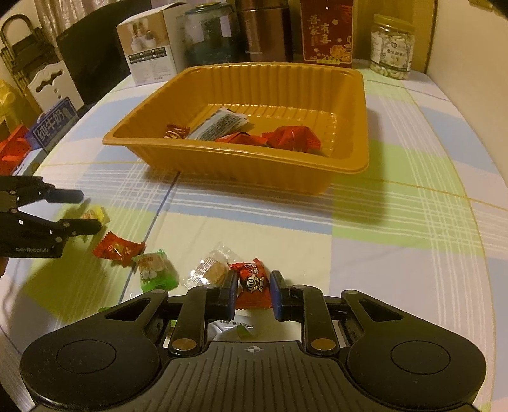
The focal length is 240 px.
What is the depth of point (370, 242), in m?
0.19
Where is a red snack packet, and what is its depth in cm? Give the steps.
Pixel: (254, 296)
Edge pixels: (247, 263), (254, 308)
Size in the image = √((254 - 247)² + (308 - 263)²) = 46 px
Actual size ≈ 2.9 cm
Distance = focal length × actual size / size in the image = 240 × 2.9 / 46 = 15.1 cm
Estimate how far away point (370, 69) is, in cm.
40.9
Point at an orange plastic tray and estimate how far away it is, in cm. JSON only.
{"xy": [320, 98], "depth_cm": 29.3}
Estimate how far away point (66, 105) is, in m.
0.64
